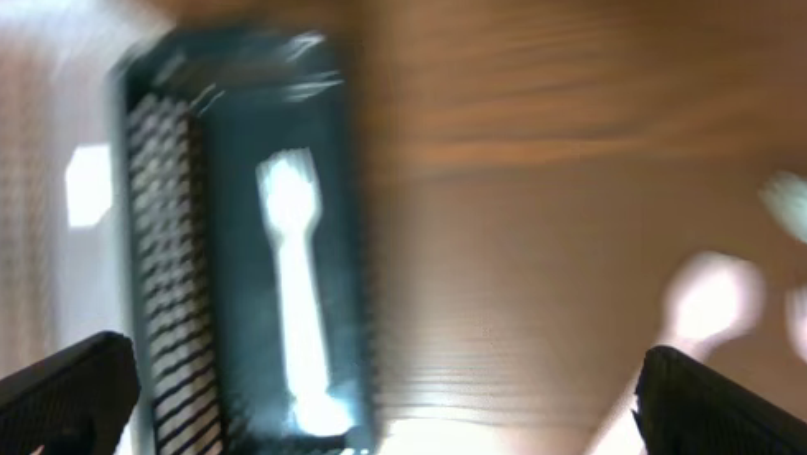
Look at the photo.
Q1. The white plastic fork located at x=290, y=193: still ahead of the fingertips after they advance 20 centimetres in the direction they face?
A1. yes

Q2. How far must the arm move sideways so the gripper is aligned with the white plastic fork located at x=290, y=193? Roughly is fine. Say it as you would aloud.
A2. six centimetres to the left

